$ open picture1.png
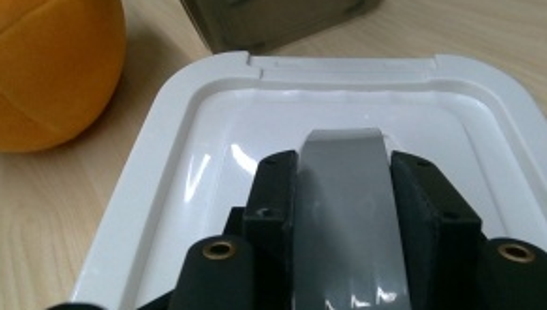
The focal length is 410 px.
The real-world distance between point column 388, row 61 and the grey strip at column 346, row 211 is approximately 133 mm.
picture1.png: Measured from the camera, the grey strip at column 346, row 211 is 83 mm away.
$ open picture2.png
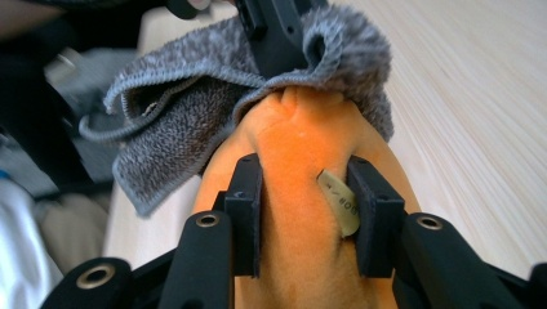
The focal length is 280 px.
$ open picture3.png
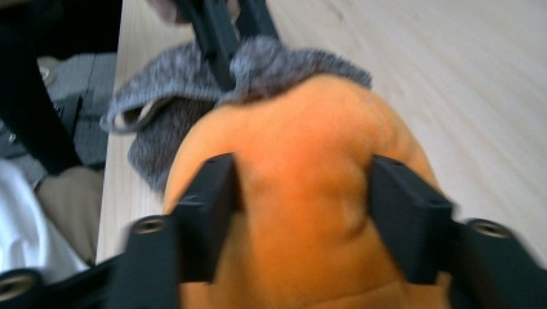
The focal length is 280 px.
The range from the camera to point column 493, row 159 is 203 mm.
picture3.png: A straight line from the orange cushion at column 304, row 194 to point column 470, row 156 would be 181 mm long.
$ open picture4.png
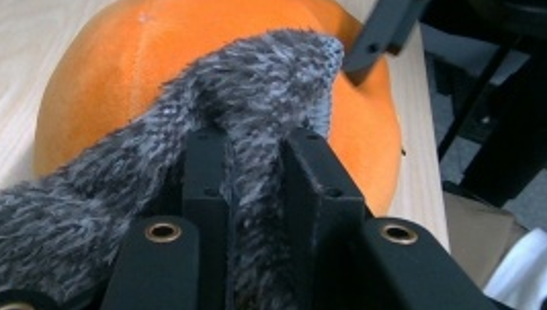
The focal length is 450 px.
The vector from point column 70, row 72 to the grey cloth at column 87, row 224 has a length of 53 mm.
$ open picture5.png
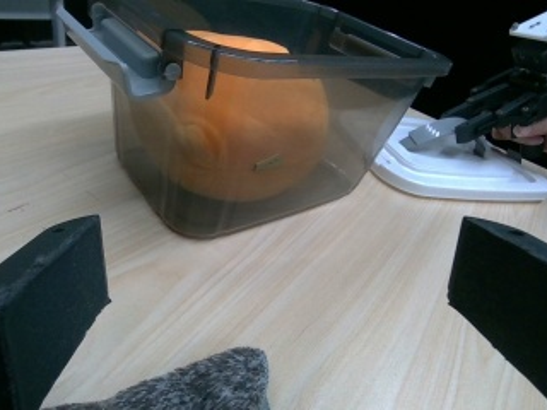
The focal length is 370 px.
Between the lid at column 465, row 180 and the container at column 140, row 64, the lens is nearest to the container.
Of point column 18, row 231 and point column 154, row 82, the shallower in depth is point column 154, row 82.
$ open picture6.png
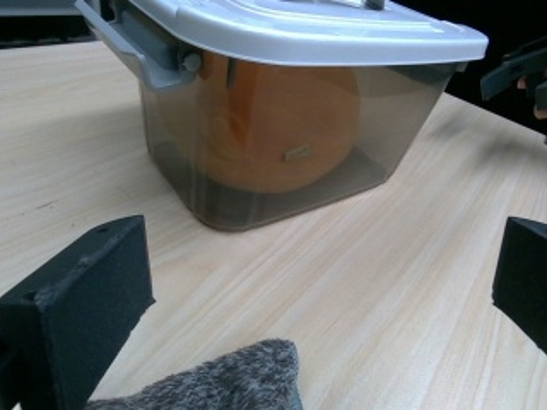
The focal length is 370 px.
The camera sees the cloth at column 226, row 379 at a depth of 155 mm.
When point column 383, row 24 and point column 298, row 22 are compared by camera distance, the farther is point column 383, row 24.
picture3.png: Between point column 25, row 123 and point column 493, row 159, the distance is 527 mm.
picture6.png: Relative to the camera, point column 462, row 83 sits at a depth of 615 mm.
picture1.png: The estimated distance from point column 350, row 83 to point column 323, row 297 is 130 mm.
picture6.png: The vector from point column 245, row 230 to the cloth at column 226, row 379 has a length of 113 mm.
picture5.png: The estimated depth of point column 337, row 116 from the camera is 246 mm.
